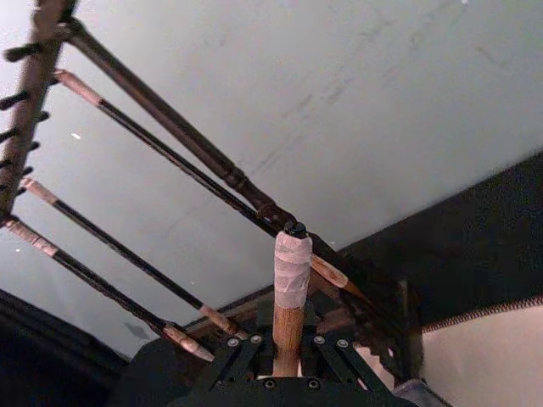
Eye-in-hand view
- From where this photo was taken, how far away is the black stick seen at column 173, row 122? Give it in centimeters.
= 19.6
